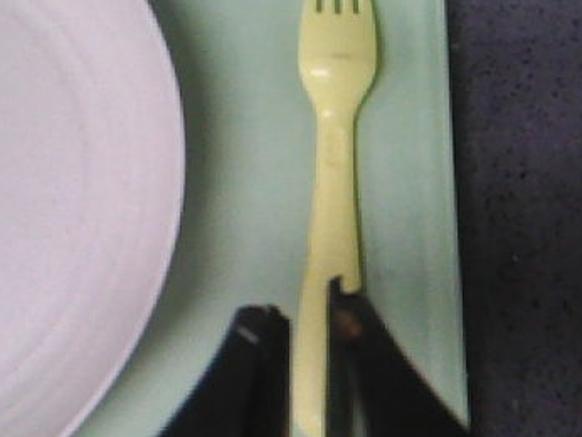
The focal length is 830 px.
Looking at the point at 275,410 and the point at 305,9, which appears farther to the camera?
the point at 305,9

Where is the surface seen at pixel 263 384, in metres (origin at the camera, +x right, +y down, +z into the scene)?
(-0.004, 0.021, 0.109)

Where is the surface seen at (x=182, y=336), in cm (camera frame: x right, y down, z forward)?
(-3.4, 3.7, 26.7)

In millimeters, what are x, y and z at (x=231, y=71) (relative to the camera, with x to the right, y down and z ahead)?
(-20, -49, 275)

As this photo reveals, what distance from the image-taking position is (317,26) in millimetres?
267

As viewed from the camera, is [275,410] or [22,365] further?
[22,365]

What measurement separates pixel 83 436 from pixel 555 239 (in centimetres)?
16.0

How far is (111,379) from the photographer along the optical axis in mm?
238

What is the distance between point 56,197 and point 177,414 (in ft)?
0.655

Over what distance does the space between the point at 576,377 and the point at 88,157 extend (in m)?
0.169

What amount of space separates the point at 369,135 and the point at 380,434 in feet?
0.592

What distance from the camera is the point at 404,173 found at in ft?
0.876

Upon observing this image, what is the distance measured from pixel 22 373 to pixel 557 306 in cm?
16.8

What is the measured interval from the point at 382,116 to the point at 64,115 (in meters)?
0.106

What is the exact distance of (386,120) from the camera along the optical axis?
0.269 meters

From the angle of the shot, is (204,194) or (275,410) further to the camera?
(204,194)

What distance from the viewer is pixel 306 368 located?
25.9cm

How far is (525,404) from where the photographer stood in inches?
10.20

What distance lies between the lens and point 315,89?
26.7cm

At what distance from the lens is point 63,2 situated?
27.2cm

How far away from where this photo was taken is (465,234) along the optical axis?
0.266m
